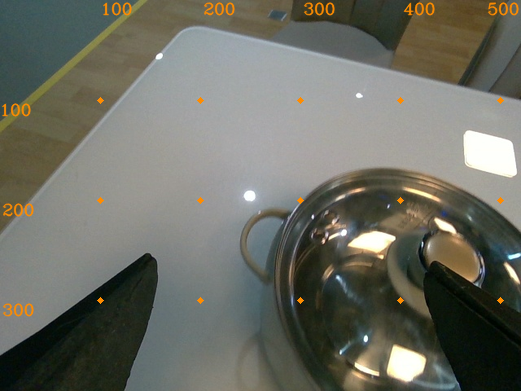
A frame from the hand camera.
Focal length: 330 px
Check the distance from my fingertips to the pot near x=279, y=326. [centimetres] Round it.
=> Approximately 17 centimeters.
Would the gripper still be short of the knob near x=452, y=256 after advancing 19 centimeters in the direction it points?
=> No.
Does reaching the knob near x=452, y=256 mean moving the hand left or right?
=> Right.
